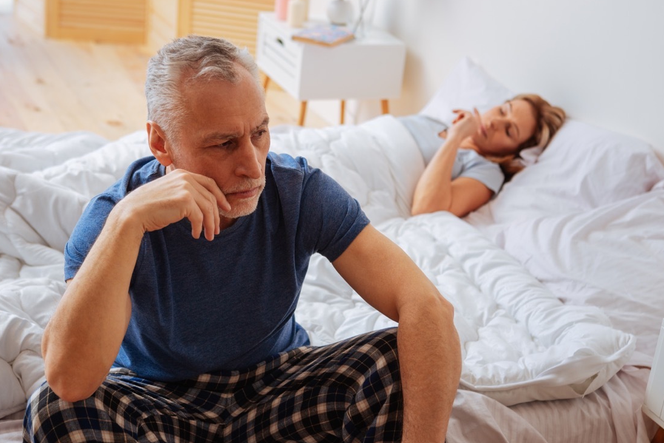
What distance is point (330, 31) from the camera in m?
3.16

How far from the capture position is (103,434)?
1.11m

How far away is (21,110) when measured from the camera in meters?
3.65

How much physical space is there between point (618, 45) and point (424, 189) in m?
0.71

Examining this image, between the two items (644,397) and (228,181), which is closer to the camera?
(228,181)

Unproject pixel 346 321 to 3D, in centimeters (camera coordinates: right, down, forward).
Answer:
(3, 22, 168)

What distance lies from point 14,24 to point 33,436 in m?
4.59

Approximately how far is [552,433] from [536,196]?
0.88 m

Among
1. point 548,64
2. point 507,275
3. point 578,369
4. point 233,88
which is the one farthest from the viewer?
point 548,64

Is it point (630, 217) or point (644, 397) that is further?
point (630, 217)

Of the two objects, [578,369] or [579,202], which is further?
[579,202]

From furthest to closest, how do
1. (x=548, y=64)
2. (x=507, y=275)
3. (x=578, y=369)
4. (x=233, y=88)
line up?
(x=548, y=64)
(x=507, y=275)
(x=578, y=369)
(x=233, y=88)

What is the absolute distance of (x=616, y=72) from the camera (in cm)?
222

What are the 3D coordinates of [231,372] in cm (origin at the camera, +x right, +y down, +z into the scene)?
(-18, 27, 133)

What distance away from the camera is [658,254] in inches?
72.2

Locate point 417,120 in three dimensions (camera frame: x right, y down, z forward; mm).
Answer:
(284, -336, 2505)

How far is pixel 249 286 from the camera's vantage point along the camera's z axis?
1.29 meters

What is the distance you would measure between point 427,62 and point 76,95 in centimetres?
194

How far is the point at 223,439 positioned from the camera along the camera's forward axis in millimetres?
1297

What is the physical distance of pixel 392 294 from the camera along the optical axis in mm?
1277

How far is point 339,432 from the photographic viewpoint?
1272 millimetres

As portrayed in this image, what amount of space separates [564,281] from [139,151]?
115cm

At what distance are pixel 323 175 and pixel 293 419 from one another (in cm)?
43
